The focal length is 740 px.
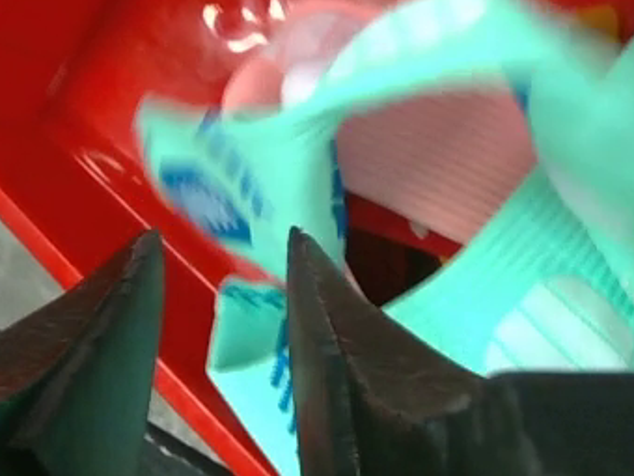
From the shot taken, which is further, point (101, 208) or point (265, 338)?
point (101, 208)

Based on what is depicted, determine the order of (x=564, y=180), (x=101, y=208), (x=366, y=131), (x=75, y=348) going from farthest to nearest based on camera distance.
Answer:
(x=101, y=208) > (x=366, y=131) > (x=564, y=180) > (x=75, y=348)

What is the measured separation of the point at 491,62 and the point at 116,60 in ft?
0.88

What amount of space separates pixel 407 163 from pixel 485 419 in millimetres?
256

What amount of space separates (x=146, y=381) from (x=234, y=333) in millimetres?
158

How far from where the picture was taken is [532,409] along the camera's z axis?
1.37 inches

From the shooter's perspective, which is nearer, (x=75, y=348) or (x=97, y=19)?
(x=75, y=348)

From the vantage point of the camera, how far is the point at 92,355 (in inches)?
3.37

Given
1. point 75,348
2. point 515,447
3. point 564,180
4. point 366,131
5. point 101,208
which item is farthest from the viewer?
point 101,208

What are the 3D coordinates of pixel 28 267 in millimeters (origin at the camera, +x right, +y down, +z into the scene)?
(-181, 19, 449)

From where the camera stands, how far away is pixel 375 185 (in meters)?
0.29

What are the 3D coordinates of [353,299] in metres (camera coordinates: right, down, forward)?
(0.005, 0.009, 0.107)

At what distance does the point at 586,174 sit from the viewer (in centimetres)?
25.8

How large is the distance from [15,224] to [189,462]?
0.529 ft

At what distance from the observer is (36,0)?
0.38 metres

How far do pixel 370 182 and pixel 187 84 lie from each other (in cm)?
15.5

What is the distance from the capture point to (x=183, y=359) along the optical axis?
1.104 feet

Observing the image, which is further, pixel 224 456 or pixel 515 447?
pixel 224 456

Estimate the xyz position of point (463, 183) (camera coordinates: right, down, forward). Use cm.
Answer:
(5.5, -2.1, 28.3)

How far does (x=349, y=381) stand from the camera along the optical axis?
0.08 metres

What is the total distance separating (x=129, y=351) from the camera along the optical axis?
0.10 metres

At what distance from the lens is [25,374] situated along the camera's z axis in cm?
7.6
